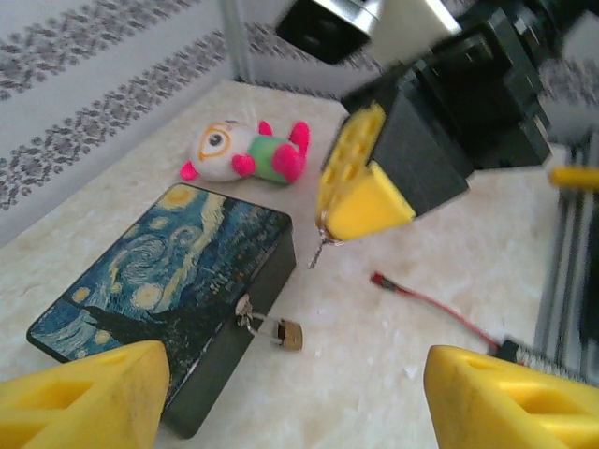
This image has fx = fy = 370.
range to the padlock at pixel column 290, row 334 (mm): 396
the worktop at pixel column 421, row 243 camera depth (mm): 486
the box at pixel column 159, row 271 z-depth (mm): 388
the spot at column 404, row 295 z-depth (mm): 437
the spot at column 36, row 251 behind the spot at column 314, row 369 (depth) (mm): 159
